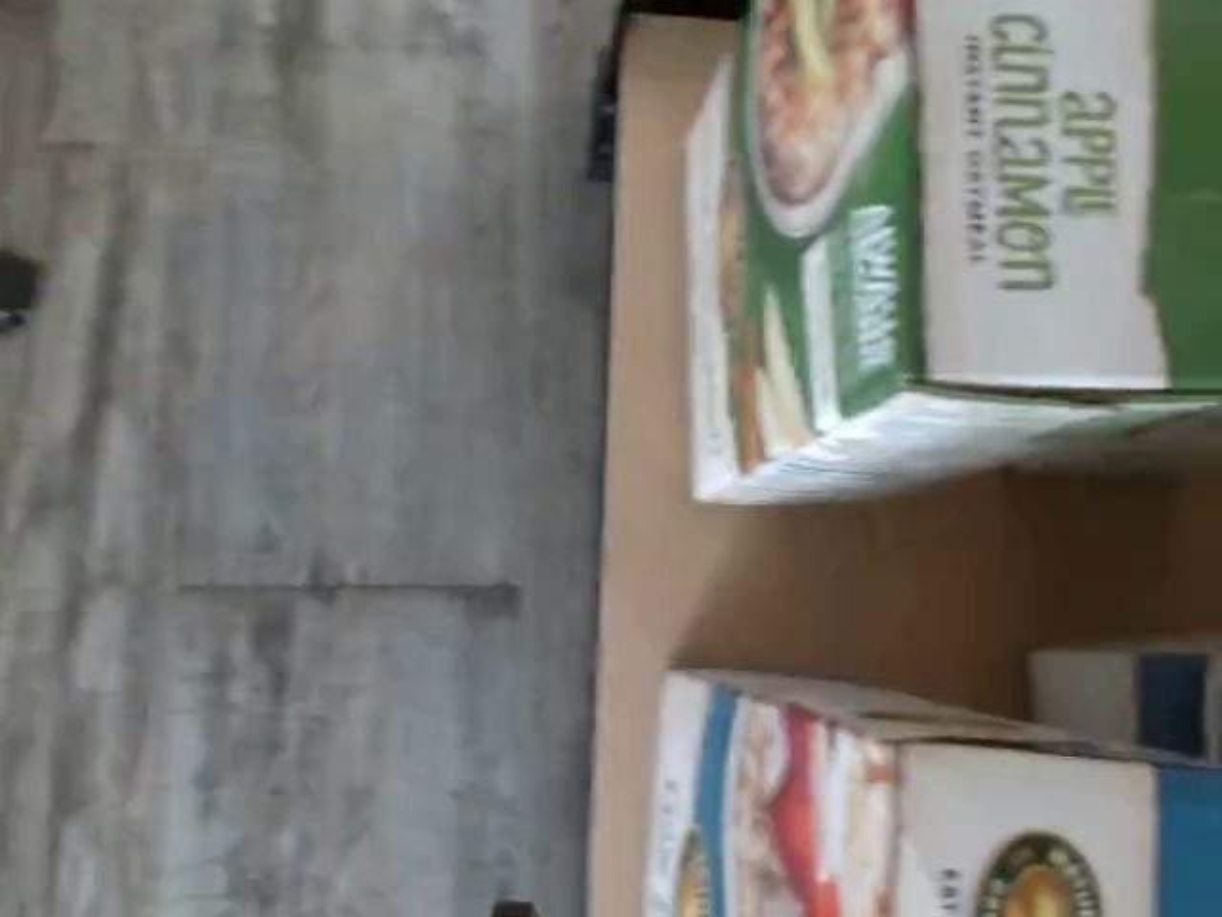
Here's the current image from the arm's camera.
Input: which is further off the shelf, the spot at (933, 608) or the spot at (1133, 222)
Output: The spot at (1133, 222).
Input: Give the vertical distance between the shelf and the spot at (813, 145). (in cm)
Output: 16.3 centimeters.
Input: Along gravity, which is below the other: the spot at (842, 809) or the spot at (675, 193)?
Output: The spot at (675, 193).
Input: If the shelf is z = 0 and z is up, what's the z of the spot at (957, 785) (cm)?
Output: 20.5 centimeters.
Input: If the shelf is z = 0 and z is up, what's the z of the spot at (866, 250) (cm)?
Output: 19.2 centimeters.
